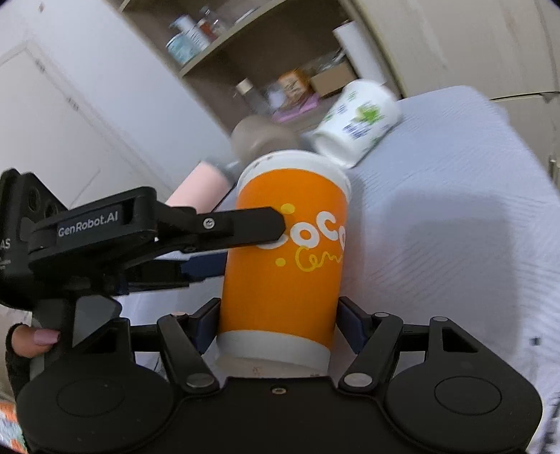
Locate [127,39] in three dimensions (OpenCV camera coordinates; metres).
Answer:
(-0.666, -0.847, 0.817)

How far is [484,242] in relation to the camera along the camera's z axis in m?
0.127

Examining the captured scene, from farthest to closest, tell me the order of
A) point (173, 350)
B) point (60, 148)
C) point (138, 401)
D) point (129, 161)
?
point (129, 161)
point (60, 148)
point (173, 350)
point (138, 401)

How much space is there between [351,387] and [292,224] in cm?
8.0

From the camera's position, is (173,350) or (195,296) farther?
(195,296)

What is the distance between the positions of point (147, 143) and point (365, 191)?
1.408 metres

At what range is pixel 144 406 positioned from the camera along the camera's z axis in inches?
1.63

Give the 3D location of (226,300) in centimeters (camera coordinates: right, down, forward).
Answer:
(-2.4, 3.3, 11.7)

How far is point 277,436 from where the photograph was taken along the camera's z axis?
0.038m

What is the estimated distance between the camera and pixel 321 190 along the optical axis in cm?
13.4

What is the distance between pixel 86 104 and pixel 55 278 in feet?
5.140

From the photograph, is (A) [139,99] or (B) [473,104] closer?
(B) [473,104]

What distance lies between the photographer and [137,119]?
1.176 metres

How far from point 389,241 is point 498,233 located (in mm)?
77

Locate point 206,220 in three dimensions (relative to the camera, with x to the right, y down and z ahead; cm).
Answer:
(-3.0, -0.3, 10.6)

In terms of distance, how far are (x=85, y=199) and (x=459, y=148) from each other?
1427 millimetres

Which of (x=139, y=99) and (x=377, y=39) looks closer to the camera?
(x=377, y=39)

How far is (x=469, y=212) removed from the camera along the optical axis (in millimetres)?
146

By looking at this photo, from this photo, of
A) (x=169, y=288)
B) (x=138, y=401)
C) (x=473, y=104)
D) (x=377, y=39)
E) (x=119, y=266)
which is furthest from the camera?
(x=377, y=39)

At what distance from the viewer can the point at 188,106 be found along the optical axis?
3.535 ft

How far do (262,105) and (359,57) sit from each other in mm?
371

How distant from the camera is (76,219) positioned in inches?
2.97

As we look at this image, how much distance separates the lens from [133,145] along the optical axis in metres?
1.313
